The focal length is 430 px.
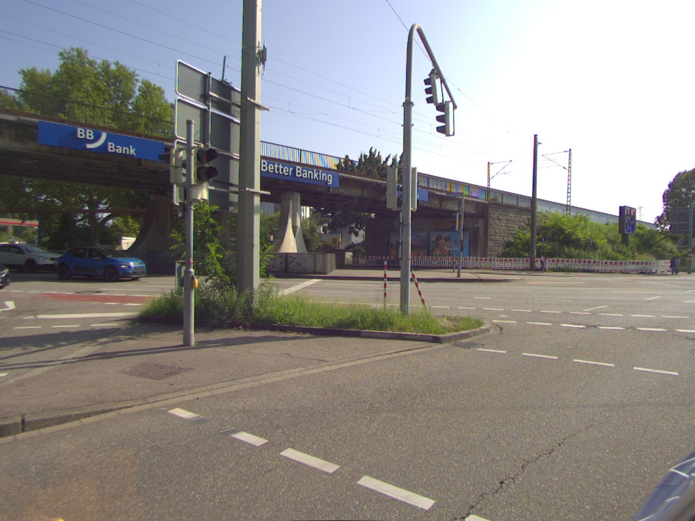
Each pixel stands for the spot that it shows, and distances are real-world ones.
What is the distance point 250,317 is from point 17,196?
62957 mm

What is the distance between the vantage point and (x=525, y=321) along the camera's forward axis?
940 cm

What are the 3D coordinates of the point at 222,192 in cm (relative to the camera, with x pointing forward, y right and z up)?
(892, -261, 137)

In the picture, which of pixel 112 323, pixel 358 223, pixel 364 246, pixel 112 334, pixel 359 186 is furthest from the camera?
pixel 358 223

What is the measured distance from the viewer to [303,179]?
1026 inches

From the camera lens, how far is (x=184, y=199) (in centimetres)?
672

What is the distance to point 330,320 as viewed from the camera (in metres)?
8.28

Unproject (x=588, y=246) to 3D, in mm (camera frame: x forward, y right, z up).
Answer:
(41194, 22716, 1297)

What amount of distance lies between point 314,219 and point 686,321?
42.4 m

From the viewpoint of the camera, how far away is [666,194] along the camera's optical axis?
187ft

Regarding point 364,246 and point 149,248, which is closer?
point 149,248

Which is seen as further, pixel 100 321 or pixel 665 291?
pixel 665 291

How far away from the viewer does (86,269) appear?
19026mm

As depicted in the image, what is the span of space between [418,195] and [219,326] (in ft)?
88.3

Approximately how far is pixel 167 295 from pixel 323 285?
8.82m

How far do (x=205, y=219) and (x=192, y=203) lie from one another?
59.0 inches

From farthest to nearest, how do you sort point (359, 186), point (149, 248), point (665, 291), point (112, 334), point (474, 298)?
point (359, 186), point (149, 248), point (665, 291), point (474, 298), point (112, 334)

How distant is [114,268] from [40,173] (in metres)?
9.10

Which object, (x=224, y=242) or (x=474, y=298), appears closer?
(x=224, y=242)

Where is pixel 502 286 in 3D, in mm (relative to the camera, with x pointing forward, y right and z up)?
(17614, 6270, -1023)

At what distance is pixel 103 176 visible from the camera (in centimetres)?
2688

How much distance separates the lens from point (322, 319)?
8.42 metres

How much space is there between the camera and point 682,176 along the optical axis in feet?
178
